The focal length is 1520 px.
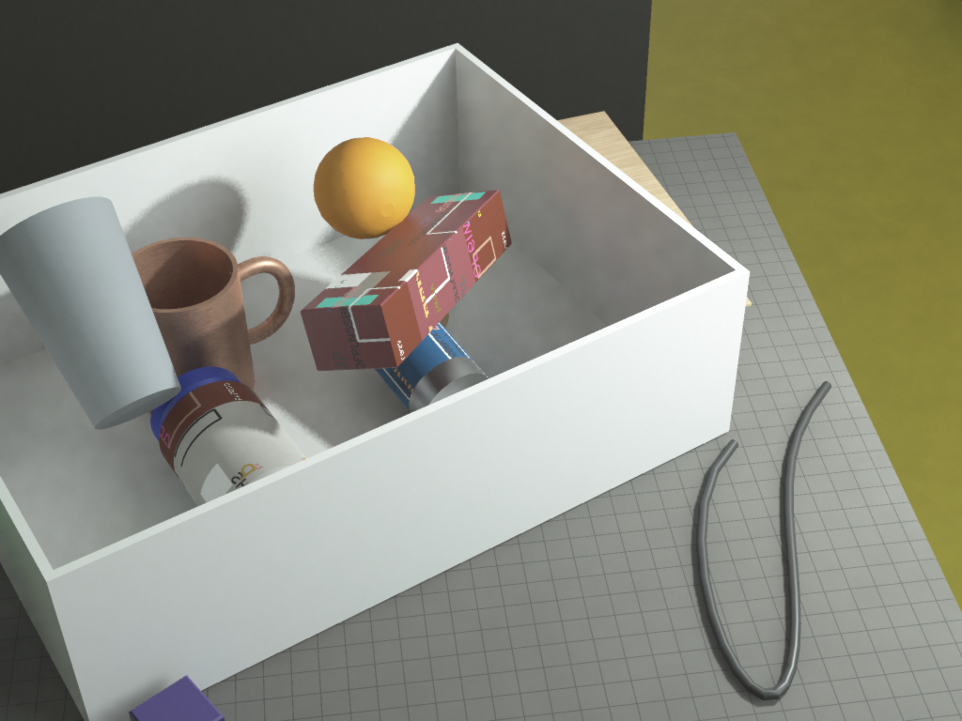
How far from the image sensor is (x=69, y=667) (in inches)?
28.36

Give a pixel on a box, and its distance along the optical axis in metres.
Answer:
(406, 283), 0.815 metres

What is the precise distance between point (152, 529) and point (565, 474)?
24.6 cm

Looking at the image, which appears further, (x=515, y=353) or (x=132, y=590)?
(x=515, y=353)

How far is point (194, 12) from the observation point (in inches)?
54.64

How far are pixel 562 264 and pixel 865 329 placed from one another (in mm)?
1480

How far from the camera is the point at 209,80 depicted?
143.5cm

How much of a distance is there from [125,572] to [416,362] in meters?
0.245

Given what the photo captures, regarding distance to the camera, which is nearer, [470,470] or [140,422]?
[470,470]

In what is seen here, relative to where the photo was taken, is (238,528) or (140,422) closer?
(238,528)

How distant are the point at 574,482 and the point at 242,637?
204 millimetres

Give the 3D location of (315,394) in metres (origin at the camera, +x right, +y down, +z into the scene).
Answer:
(-0.102, 0.021, 0.928)

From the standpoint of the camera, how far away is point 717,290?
818 mm

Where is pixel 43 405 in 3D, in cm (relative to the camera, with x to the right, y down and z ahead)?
(-26.7, 2.7, 92.5)

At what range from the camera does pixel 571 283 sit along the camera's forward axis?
99.4 cm

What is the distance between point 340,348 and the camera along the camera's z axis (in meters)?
0.811

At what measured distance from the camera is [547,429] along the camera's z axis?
0.804 meters

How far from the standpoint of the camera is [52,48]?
4.569 ft
